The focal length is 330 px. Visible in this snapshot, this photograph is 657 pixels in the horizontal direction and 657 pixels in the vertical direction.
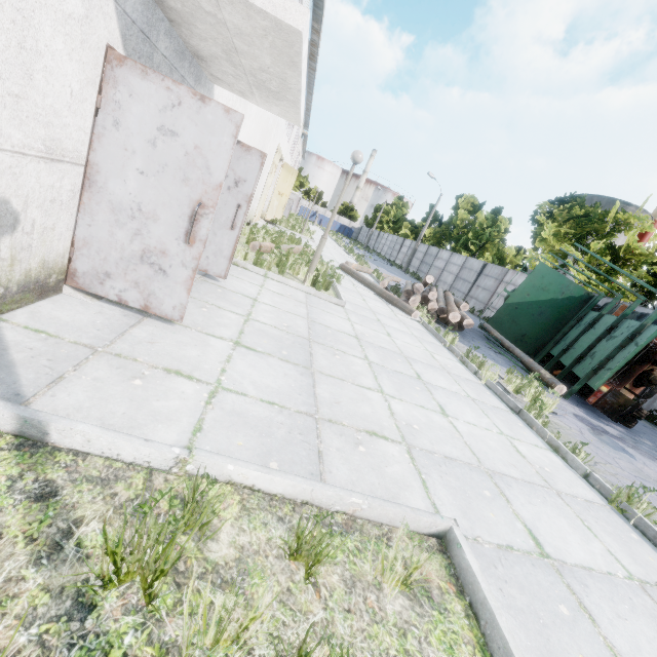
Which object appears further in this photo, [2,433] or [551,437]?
[551,437]

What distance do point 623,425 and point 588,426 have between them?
7.66 ft

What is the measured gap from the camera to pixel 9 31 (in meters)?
1.95

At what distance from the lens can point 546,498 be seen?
3.61m

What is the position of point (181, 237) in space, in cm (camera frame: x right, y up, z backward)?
(-149, 92, -332)

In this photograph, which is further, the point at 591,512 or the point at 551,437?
the point at 551,437

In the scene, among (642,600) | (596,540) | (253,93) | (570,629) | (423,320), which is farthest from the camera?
(423,320)

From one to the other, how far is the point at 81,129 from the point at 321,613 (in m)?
3.93

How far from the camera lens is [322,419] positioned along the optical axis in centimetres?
322

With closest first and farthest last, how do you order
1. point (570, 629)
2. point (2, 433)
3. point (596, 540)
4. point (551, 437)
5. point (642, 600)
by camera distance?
point (2, 433) < point (570, 629) < point (642, 600) < point (596, 540) < point (551, 437)

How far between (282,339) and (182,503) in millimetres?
2935

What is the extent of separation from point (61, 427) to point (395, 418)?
122 inches

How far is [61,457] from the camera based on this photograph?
182cm

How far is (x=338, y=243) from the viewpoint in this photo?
32969mm

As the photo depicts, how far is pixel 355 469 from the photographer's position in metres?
2.74

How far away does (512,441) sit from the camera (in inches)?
184

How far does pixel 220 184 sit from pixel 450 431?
12.7ft

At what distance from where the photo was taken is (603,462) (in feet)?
18.0

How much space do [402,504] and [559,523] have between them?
2.09 metres

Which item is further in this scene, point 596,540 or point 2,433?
point 596,540

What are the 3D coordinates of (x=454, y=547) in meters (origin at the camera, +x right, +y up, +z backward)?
(0.87, -1.52, -2.28)

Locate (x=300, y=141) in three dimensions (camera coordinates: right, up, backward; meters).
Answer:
(-2.68, 17.80, -31.20)

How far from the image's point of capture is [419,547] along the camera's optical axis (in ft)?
7.43
